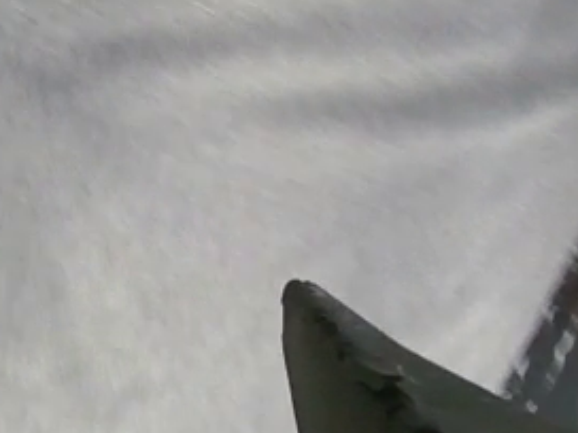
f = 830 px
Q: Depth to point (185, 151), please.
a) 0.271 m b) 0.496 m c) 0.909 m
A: a
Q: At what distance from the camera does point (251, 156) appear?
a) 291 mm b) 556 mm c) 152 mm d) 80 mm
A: a
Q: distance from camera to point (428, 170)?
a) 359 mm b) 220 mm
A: a
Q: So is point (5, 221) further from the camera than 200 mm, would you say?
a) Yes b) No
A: a
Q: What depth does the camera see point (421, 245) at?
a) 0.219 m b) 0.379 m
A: b
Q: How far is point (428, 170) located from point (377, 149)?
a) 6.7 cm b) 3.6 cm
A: b
